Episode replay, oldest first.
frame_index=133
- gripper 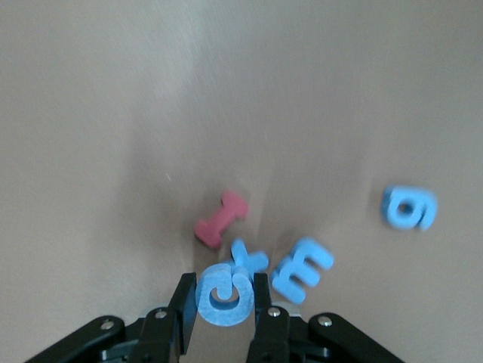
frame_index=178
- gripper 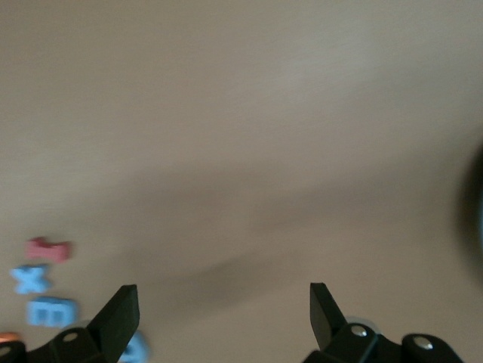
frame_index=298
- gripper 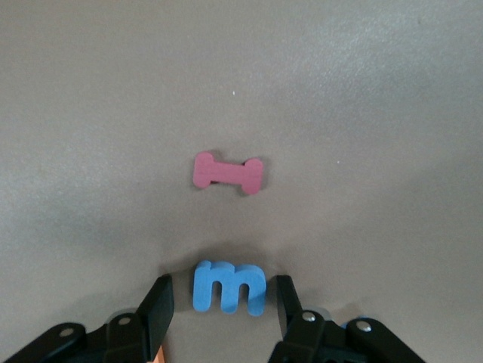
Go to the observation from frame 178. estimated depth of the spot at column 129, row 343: 0.264 metres.
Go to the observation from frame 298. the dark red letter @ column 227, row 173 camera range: 0.138 metres.
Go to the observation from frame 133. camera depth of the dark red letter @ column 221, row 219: 0.166 metres.
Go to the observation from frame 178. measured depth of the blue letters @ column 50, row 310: 0.258 metres.
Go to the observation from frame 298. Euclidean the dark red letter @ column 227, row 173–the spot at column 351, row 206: 0.066 metres.
